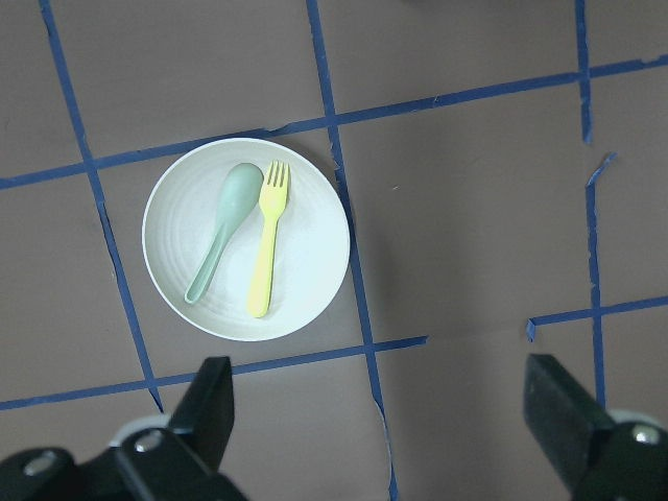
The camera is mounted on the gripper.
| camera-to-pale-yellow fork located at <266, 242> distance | 480 millimetres. |
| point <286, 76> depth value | 457 millimetres. |
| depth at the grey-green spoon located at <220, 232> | 477 millimetres. |
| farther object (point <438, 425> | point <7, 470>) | Point <438, 425>. |
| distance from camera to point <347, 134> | 469 millimetres. |
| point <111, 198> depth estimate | 484 millimetres. |
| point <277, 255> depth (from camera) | 493 millimetres. |
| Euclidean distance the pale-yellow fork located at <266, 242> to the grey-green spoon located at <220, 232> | 46 millimetres. |
